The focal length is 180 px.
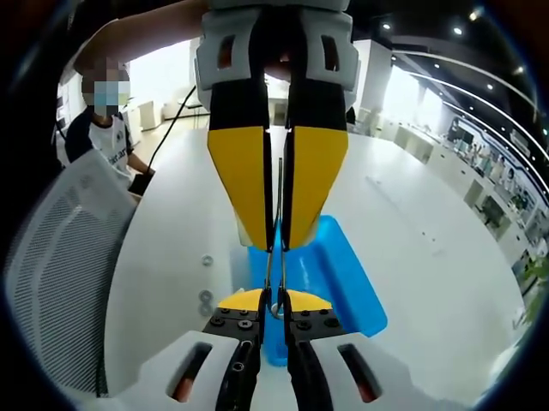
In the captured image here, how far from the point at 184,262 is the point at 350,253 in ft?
0.71

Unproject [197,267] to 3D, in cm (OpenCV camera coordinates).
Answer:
(-10.5, 7.8, 21.7)

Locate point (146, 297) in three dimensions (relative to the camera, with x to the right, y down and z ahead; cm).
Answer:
(-16.6, 11.3, 16.6)

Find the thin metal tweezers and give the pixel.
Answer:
(280,206)

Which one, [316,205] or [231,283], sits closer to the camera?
[316,205]

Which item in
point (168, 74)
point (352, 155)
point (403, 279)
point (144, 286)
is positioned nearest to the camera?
point (144, 286)

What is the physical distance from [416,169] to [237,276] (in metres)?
0.83

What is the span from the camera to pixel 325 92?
0.06 meters

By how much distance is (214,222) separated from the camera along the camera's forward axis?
0.28m

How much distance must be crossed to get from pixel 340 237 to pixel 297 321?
167 mm

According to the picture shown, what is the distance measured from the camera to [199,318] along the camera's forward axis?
0.544 feet

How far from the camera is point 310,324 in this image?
6.5 cm

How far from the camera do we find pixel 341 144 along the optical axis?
0.06 metres

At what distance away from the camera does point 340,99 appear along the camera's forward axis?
5.9 cm

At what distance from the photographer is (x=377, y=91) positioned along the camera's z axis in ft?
9.31

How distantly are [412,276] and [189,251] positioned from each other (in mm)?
357

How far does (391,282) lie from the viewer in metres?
0.22

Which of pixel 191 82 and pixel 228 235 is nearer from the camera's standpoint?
pixel 228 235
